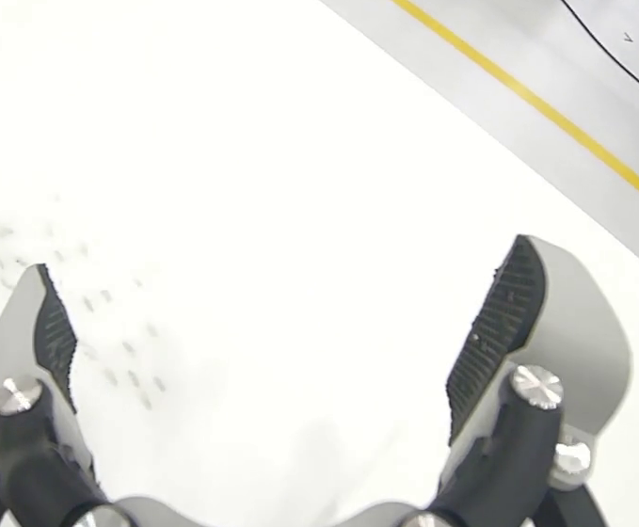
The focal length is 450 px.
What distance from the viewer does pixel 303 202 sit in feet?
0.939

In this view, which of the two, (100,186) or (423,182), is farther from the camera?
(423,182)

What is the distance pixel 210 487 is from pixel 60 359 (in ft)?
0.415

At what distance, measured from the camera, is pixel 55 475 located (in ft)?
0.210

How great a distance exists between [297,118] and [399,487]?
0.778 feet

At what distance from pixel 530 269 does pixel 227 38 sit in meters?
0.315

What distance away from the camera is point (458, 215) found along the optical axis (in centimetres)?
33.1

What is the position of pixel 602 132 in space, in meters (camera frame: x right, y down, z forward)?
(1.140, -0.536, 1.925)

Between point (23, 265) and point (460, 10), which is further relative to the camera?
point (460, 10)

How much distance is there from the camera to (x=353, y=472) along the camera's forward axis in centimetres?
22.5

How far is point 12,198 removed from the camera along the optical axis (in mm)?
215

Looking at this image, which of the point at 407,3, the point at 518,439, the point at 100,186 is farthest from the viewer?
the point at 407,3

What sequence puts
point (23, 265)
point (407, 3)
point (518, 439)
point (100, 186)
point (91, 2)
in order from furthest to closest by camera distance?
1. point (407, 3)
2. point (91, 2)
3. point (100, 186)
4. point (23, 265)
5. point (518, 439)

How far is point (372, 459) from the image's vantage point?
23.2cm

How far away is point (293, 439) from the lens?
0.221 meters

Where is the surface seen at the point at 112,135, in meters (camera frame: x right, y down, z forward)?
(-0.123, -0.080, 0.255)

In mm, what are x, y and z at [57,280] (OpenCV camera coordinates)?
(-128, 8, 207)

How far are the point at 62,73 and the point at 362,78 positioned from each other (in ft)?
0.754

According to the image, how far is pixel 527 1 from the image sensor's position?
90.02 inches

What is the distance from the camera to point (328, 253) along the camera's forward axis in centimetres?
27.6

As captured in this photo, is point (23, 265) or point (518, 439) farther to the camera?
point (23, 265)

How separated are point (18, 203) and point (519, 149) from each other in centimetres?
173.7

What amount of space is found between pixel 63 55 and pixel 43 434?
288mm
